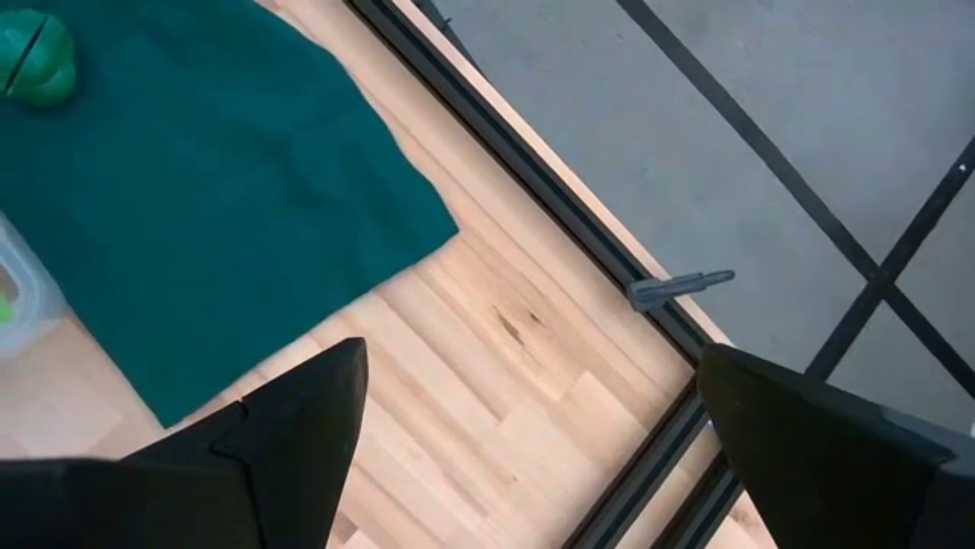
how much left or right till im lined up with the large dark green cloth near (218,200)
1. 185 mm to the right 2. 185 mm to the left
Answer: 2
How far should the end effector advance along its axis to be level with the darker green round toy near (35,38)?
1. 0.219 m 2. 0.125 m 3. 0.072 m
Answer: 1
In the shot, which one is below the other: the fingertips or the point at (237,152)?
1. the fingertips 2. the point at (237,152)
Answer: 1
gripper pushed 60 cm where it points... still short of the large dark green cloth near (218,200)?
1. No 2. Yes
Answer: 1
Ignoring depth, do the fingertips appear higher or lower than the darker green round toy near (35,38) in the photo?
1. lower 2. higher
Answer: 1
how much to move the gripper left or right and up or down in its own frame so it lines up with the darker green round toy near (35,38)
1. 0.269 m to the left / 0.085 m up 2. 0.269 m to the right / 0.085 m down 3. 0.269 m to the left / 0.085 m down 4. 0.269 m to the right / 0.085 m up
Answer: 1
